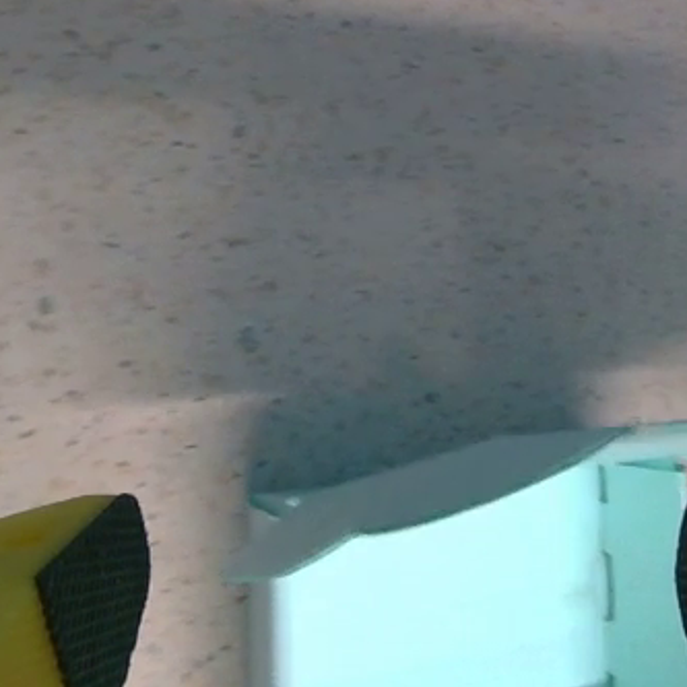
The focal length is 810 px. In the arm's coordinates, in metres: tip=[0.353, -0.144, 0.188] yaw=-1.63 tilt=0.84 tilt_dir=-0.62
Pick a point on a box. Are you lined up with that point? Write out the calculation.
Box: pixel (442, 617)
Going straight down, the gripper lands at: (116, 458)
Offset right in the picture ≈ 0.116 m
Offset up in the picture ≈ -0.056 m
Picture right, in the arm's axes = (cos(yaw), sin(yaw)) = (cos(-1.63), sin(-1.63)) = (-0.059, -0.998)
Picture up, in the arm's axes = (-sin(yaw), cos(yaw)) = (0.998, -0.059)
Move = offset right × picture right + offset up × picture up = 0.116 × (-0.059, -0.998) + (-0.056) × (0.998, -0.059) = (-0.063, -0.112) m
New position = tip + move = (0.353, -0.144) + (-0.063, -0.112) = (0.290, -0.256) m
Length of the move = √((-0.063)² + (-0.112)²) = 0.129 m
Lined up (within 0.02 m)? 0.129 ≥ 0.02, so no
